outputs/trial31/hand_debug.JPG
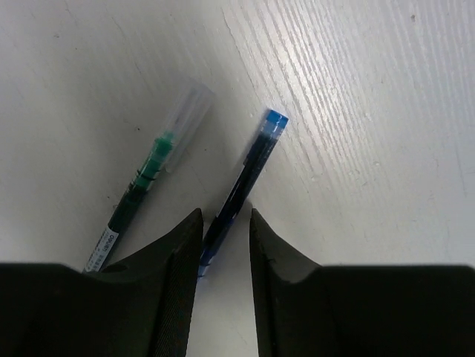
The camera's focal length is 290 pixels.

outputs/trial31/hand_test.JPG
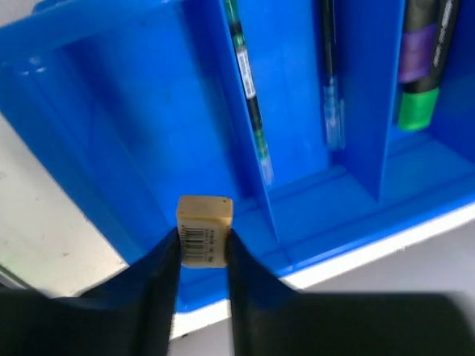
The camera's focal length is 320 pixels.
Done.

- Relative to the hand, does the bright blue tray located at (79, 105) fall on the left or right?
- left
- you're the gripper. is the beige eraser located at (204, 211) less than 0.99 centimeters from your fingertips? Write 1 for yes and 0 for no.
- 0
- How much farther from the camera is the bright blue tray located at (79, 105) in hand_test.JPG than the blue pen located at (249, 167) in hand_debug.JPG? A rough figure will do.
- 3 centimeters
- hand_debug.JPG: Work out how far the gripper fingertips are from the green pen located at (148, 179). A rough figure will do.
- 4 centimeters
